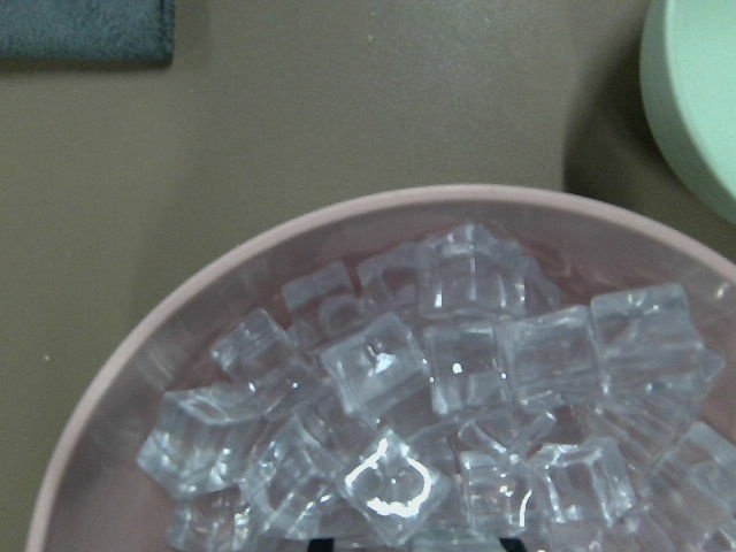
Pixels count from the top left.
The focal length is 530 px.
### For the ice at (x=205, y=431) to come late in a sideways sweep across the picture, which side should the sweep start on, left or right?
right

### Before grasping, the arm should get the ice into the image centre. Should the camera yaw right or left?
left

